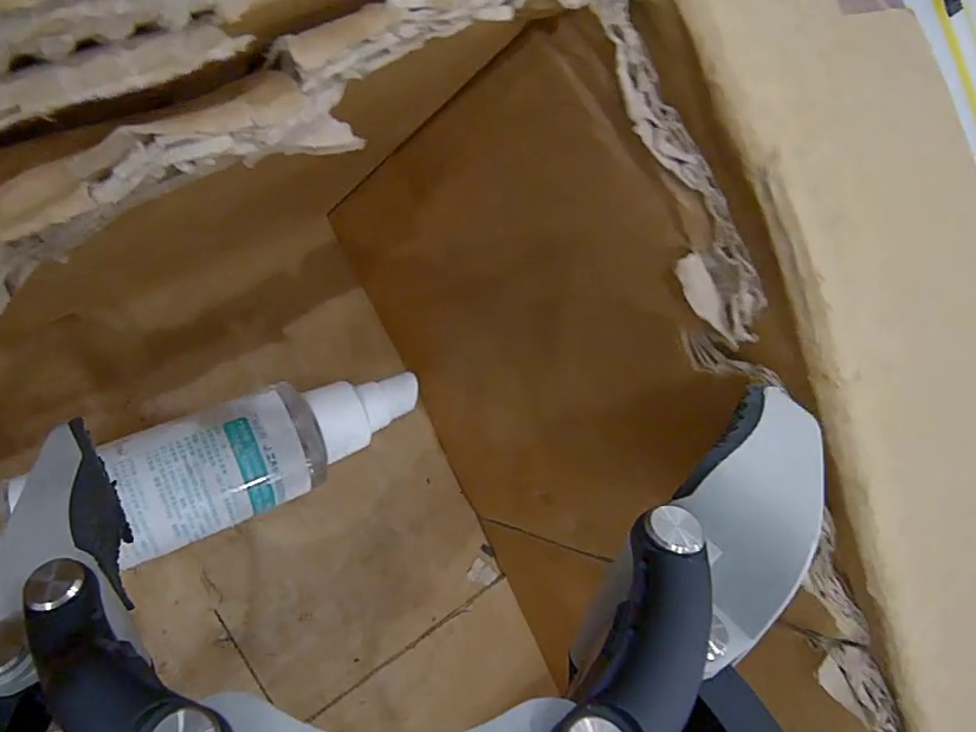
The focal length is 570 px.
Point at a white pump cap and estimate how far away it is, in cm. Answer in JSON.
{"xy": [348, 415], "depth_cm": 19.6}
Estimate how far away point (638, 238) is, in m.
0.11
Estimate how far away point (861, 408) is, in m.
0.10
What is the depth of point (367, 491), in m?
0.23
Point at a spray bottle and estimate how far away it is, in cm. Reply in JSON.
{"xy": [195, 475], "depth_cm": 17.3}
